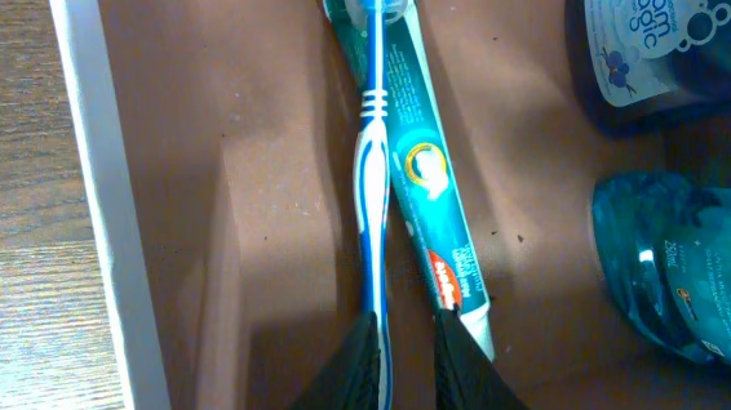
In the camera view, which side of the dark blue Dettol bottle at 695,27, left or right, faces away from the gripper?
Right
If the photo were rotated a quarter turn clockwise, would the dark blue Dettol bottle at 695,27 end up nearer the top or bottom?
Bottom
Which direction, right or left, would you tug the teal bottle at 712,252 to get it farther from the middle of the image?
Right
Suppose the teal bottle at 712,252 were carried across to the other side of the gripper. Would the gripper then be to the right of it, as the camera sees it?
Yes
With a gradient filter shading the lower part of the frame, which of the dark blue Dettol bottle at 695,27 or the teal bottle at 712,252 receives heavier shading?
The teal bottle
